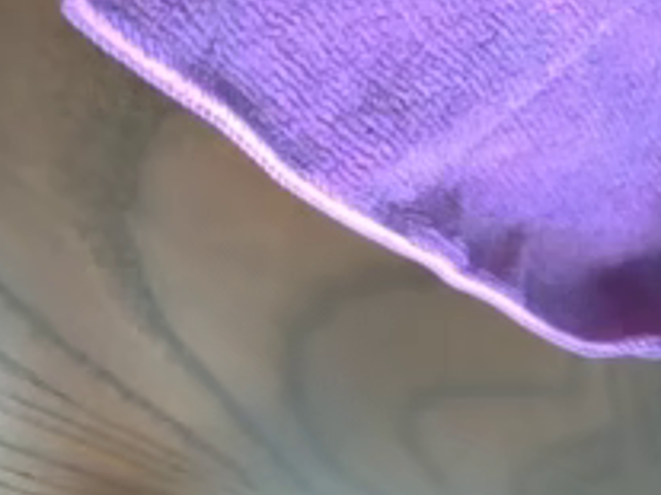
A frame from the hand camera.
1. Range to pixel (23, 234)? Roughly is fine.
0.18 m
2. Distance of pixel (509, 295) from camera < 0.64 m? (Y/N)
Y
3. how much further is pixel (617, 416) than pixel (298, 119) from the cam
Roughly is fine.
0.30 m
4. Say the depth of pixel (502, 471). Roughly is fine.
0.45 m
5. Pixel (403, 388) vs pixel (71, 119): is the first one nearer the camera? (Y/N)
N
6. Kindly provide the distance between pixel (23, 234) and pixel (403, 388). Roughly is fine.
0.17 m
